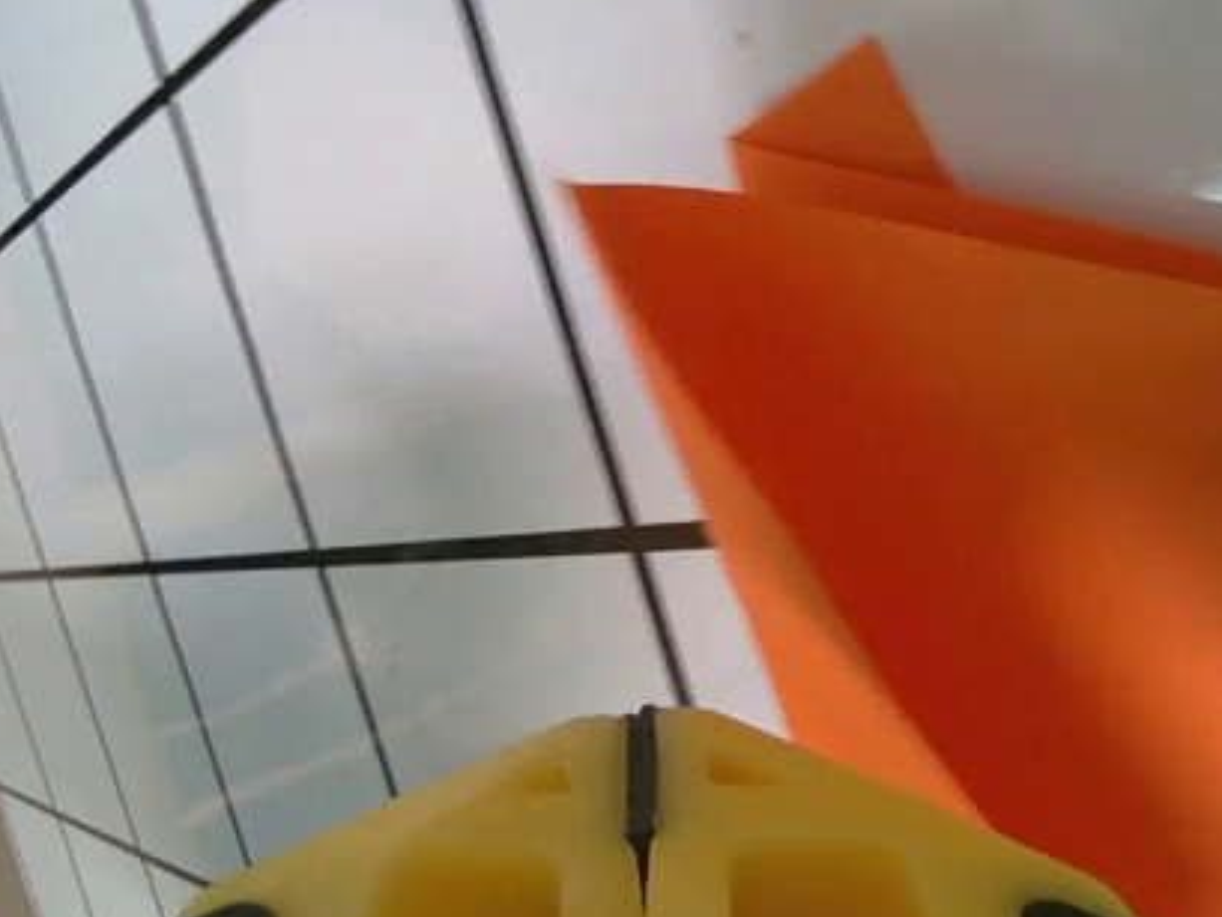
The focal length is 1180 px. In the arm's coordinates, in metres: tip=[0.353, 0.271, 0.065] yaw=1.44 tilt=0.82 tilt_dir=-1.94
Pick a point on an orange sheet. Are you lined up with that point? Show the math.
Orange sheet: at (1080, 503)
Spot straight below the gripper: (960, 579)
Offset right in the picture ≈ 0.012 m
Offset up in the picture ≈ 0.012 m
Picture right, in the arm's axes = (cos(yaw), sin(yaw)) = (cos(1.44), sin(1.44)) = (0.130, 0.991)
Picture up, in the arm's axes = (-sin(yaw), cos(yaw)) = (-0.991, 0.130)
Move = offset right × picture right + offset up × picture up = 0.012 × (0.130, 0.991) + 0.012 × (-0.991, 0.130) = (-0.010, 0.013) m
New position = tip + move = (0.353, 0.271) + (-0.010, 0.013) = (0.343, 0.284) m
Distance to move = √((-0.010)² + 0.013²) = 0.016 m
Lined up (within 0.02 m)? 0.016 < 0.02, so yes
